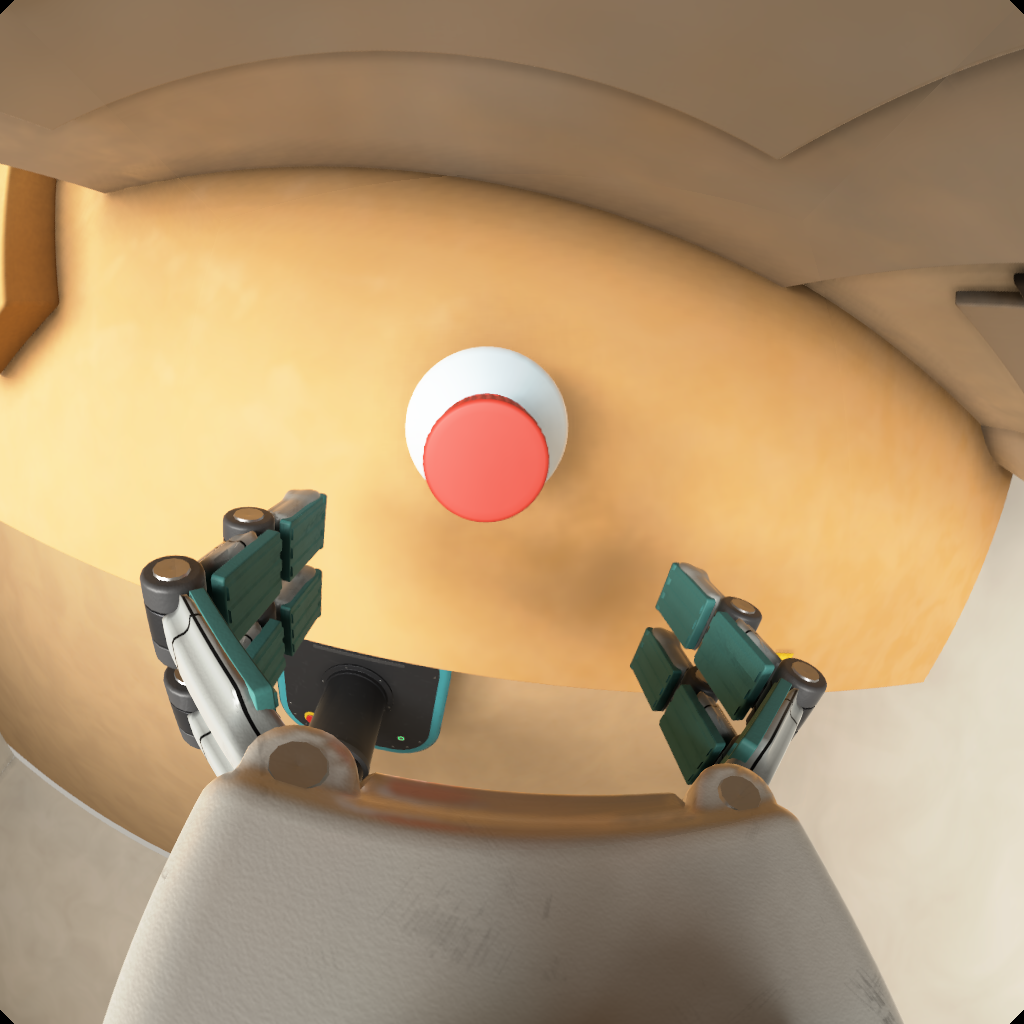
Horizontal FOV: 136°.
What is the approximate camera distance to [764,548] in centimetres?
26.3

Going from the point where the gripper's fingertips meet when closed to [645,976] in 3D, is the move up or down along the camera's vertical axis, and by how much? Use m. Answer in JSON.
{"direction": "down", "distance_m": 0.017}

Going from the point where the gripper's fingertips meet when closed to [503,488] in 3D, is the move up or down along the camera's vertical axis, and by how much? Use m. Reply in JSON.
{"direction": "up", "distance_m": 0.033}

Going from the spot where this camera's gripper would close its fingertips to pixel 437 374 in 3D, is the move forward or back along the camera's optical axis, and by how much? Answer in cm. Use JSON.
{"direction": "back", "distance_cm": 1.8}

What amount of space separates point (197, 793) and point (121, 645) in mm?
994

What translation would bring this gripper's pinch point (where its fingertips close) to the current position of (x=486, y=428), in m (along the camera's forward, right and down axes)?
(-0.057, 0.001, -0.045)

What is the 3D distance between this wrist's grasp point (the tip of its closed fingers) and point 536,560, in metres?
0.111

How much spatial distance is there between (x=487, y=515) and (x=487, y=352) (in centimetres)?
6.1

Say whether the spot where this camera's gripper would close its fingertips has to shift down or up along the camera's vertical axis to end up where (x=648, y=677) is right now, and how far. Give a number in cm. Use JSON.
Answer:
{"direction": "down", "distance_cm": 3.3}

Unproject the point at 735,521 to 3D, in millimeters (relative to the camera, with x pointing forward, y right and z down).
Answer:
(255, 145, 6)

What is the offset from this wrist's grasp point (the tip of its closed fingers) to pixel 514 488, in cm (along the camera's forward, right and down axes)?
(-5.2, 0.7, -3.3)

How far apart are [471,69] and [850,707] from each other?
176.3 cm

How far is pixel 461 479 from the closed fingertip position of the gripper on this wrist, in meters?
0.064

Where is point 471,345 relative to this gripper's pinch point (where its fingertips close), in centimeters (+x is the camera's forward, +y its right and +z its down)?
(6.7, -1.5, -11.5)

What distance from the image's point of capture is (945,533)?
10.89 inches

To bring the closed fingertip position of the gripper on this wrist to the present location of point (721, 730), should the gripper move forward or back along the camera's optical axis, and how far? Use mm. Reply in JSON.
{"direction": "back", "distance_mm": 41}

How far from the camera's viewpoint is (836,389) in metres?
0.228

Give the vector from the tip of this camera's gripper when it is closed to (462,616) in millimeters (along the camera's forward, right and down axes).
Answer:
(119, -25, 38)

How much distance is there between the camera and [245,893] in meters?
0.023

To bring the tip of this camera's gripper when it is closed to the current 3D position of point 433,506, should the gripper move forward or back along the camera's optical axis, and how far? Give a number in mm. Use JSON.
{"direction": "forward", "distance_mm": 94}
